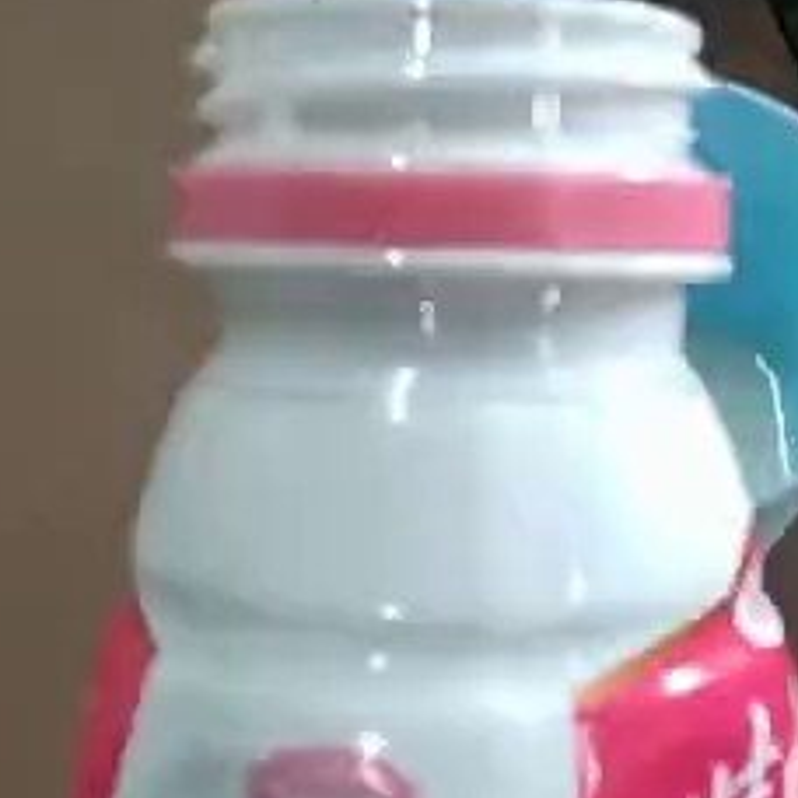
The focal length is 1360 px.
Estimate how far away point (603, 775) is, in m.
0.085
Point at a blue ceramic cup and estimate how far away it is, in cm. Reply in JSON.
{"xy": [789, 341], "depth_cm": 23.0}
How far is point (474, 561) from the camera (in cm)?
8.4
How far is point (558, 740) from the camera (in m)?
0.084
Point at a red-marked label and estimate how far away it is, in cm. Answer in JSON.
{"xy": [694, 761], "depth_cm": 8.8}
